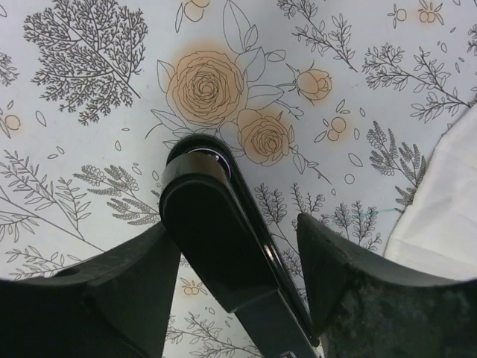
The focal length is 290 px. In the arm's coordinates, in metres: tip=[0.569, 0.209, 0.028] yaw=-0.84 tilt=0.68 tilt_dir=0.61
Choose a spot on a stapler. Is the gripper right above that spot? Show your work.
Stapler: at (217, 232)
Going straight down, the gripper lands at: (239, 218)
Gap right in the picture ≈ -0.012 m
Gap up in the picture ≈ 0.009 m, after correcting for the viewing angle (in raw pixels, the point is below the landing spot)
Picture right, in the arm's axes = (cos(yaw), sin(yaw)) = (cos(-0.84), sin(-0.84)) = (0.667, -0.745)
Picture up, in the arm's axes = (-sin(yaw), cos(yaw)) = (0.745, 0.667)
Move = gap right × picture right + gap up × picture up = -0.012 × (0.667, -0.745) + 0.009 × (0.745, 0.667) = (-0.001, 0.015) m
Goal = tip + move = (0.569, 0.209) + (-0.001, 0.015) = (0.568, 0.224) m
Distance to move = √((-0.001)² + 0.015²) = 0.015 m
Lined up (within 0.02 m)? 0.015 < 0.02, so yes
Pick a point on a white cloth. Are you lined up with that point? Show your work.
White cloth: at (447, 209)
Going straight down, the gripper lands at: (239, 218)
Gap right in the picture ≈ 0.126 m
Gap up in the picture ≈ -0.003 m
Picture right, in the arm's axes = (cos(yaw), sin(yaw)) = (cos(-0.84), sin(-0.84)) = (0.667, -0.745)
Picture up, in the arm's axes = (-sin(yaw), cos(yaw)) = (0.745, 0.667)
Move = gap right × picture right + gap up × picture up = 0.126 × (0.667, -0.745) + (-0.003) × (0.745, 0.667) = (0.082, -0.096) m
Goal = tip + move = (0.569, 0.209) + (0.082, -0.096) = (0.651, 0.113) m
Distance to move = √(0.082² + (-0.096)²) = 0.126 m
Lined up (within 0.02 m)? 0.126 ≥ 0.02, so no
